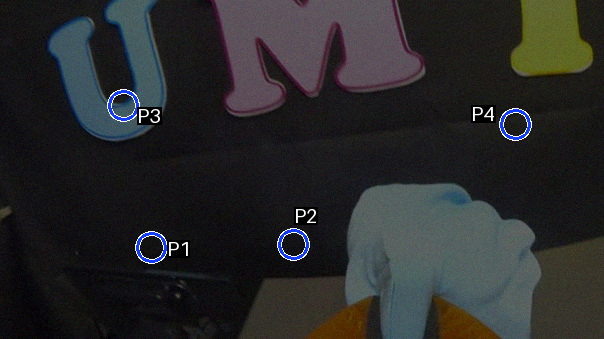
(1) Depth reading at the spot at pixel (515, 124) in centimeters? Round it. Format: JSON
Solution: {"result_cm": 55}
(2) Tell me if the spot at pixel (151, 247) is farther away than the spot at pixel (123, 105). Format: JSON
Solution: {"result": true}
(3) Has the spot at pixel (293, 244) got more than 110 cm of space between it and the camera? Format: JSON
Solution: {"result": false}
